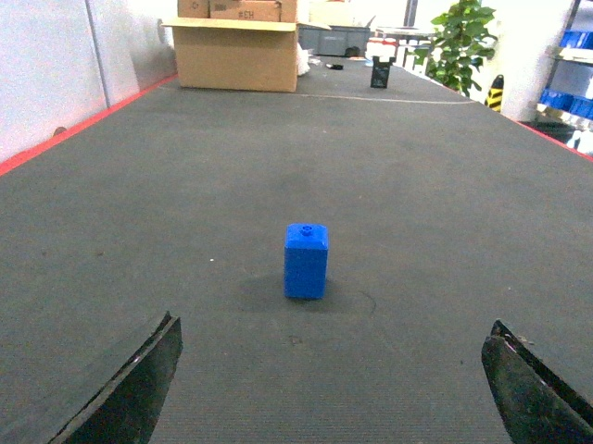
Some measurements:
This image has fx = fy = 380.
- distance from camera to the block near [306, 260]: 38.9 cm
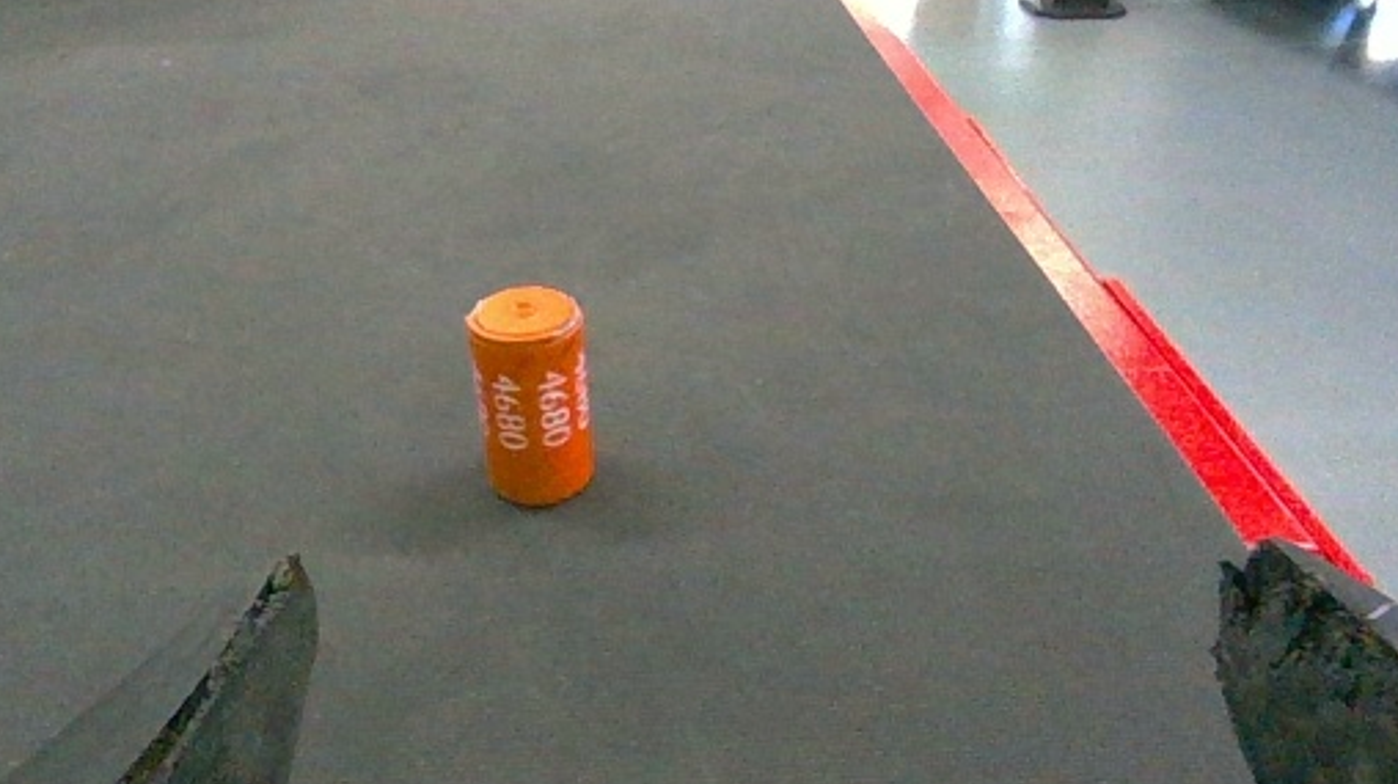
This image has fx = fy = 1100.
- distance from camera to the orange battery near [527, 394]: 41.1 cm
